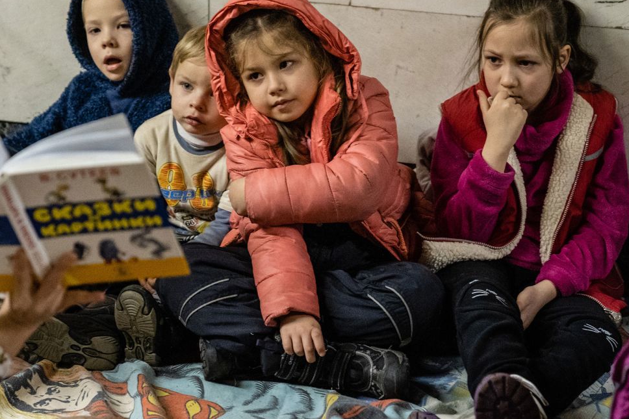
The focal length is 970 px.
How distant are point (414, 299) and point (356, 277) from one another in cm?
20

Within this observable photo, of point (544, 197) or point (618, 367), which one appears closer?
point (618, 367)

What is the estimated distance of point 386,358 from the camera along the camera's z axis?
2592mm

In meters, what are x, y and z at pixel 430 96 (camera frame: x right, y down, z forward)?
(0.41, -0.40, 3.39)

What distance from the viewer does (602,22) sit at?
3186 millimetres

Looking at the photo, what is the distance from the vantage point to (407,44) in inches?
133

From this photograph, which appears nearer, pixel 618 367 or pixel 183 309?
pixel 618 367

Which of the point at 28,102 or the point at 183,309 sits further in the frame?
the point at 28,102

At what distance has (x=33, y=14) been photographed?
376 centimetres

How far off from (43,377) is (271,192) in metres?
0.81

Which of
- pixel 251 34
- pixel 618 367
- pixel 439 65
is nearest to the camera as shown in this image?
pixel 618 367

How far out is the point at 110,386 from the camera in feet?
8.73

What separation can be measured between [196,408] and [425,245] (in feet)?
2.69

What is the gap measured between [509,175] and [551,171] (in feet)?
0.73

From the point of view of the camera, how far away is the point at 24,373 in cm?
261

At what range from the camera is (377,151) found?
8.71 ft

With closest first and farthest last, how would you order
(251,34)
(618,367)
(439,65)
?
(618,367), (251,34), (439,65)

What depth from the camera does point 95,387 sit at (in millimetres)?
2580

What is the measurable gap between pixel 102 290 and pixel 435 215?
146 cm

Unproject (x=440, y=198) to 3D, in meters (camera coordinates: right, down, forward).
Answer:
(0.38, -0.03, 2.90)

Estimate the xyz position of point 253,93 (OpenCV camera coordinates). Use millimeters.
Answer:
(-166, -316, 2642)

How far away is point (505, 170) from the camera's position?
2.76 meters

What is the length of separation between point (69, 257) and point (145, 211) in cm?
15
